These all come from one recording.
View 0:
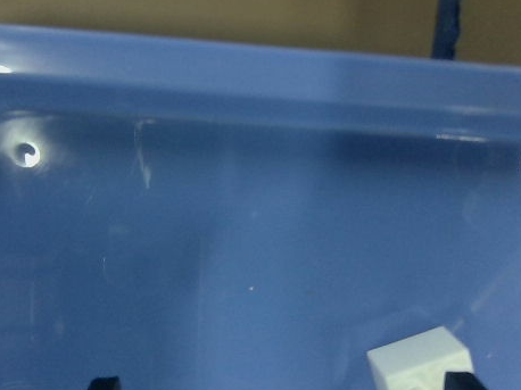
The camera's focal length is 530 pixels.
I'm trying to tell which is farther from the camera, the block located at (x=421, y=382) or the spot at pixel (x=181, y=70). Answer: The block located at (x=421, y=382) lies farther out.
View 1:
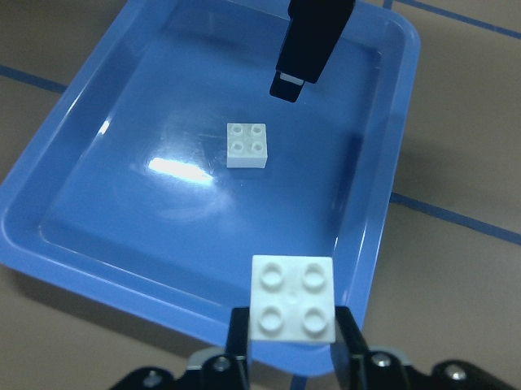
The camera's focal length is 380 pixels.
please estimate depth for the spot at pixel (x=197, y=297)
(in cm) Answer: It's roughly 27.3cm from the lens.
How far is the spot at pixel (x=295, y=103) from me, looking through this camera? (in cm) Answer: Around 34.8cm.
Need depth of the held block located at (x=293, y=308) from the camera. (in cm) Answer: 14.1cm.
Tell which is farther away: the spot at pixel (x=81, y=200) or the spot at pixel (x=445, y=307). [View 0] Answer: The more distant is the spot at pixel (x=445, y=307).
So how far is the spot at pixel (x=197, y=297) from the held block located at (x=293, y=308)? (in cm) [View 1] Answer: Approximately 14.8cm.
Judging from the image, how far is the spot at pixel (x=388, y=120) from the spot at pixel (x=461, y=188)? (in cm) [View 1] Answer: My estimate is 9.1cm.
